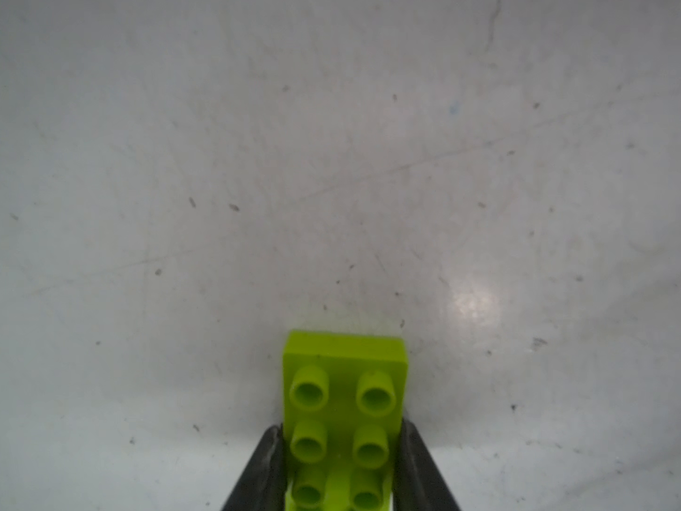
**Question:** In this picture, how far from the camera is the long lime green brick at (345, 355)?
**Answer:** about 7.7 cm

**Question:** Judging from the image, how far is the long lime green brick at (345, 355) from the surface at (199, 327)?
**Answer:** about 4.1 cm

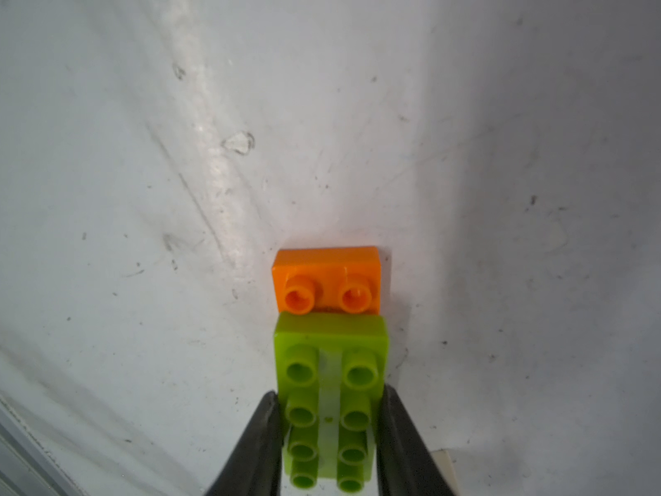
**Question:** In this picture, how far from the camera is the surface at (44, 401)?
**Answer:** about 12.0 cm

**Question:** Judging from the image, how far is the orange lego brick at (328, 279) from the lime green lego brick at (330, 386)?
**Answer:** about 3.0 cm

